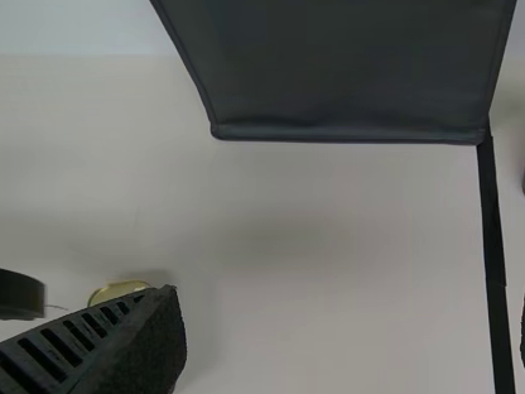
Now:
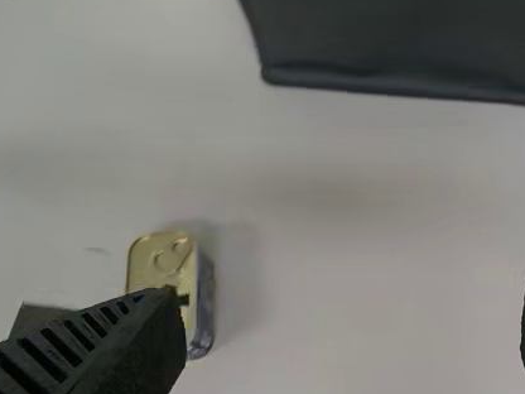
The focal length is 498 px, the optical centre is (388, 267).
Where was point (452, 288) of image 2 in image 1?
[403, 315]
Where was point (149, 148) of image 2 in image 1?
[104, 205]
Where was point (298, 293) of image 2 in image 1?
[257, 332]
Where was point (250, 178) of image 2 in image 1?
[205, 227]
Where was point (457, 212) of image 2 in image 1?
[403, 244]
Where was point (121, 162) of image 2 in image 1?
[77, 220]
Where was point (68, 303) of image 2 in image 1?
hidden
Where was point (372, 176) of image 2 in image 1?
[321, 217]
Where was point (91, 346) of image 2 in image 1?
on the gripper
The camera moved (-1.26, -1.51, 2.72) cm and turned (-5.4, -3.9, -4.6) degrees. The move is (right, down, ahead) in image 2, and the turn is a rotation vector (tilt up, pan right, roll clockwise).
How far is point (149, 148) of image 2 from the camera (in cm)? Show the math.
In image 1: (104, 205)
Lens distortion: small
Without the rotation = (104, 205) rotated by (5.4, 3.9, 4.6) degrees = (150, 139)
Shift in y = 139 − 148 = -9 px, too small to triangulate
Estimated depth ≈ 48.5 cm
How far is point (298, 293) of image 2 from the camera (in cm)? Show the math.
In image 1: (257, 332)
Lens distortion: small
Without the rotation = (257, 332) rotated by (5.4, 3.9, 4.6) degrees = (291, 275)
Shift in y = 275 − 293 = -18 px
Pixels from centre = 275 − 267 = 8 px
Depth = (focal length × move down − pixels from centre × move ahead) ÷ shift = (498 × (-1.51) − 8 × 2.72) ÷ (-18) = (-751.98 − 21.76) ÷ (-18) = -773.74 ÷ (-18) = 43.0 cm
